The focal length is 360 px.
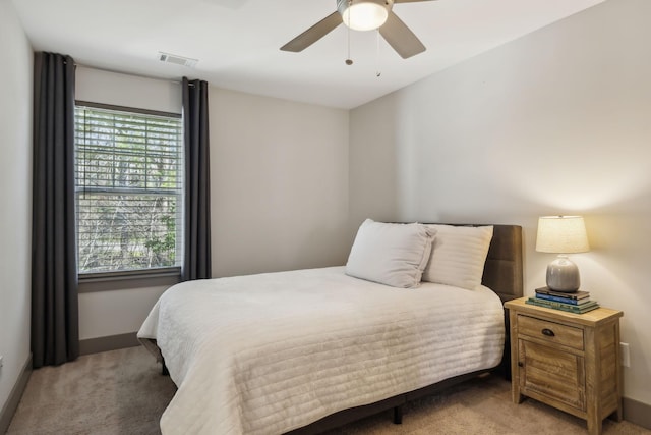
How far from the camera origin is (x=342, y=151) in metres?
4.38

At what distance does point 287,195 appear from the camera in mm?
4012

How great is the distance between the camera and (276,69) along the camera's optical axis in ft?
10.4

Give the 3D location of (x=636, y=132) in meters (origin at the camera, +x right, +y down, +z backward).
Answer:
(1.75, -0.48, -2.03)

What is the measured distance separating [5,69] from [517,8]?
299 cm

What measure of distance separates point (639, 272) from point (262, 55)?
2898mm

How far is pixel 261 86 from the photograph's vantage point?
3568mm

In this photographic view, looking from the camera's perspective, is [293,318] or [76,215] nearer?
[293,318]

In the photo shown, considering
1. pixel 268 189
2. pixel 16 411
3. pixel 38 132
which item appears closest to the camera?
pixel 16 411

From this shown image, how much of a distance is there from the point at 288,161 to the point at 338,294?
214 centimetres

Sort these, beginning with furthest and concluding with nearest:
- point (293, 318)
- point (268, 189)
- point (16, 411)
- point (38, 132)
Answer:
point (268, 189)
point (38, 132)
point (16, 411)
point (293, 318)

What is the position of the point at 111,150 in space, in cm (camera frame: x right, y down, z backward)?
(-189, -59, -318)

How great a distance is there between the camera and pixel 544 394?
208 centimetres

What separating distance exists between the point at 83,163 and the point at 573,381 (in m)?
3.83

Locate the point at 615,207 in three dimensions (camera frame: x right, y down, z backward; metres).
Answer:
(1.70, -0.06, -2.11)

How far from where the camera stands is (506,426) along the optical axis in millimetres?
1979

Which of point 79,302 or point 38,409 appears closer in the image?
point 38,409

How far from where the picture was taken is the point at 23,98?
2.48 m

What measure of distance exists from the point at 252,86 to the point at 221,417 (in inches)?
119

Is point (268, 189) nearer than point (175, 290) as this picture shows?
No

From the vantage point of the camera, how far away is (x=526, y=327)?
85.8 inches

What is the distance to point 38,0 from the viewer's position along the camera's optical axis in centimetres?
212

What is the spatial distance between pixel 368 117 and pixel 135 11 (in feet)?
8.16
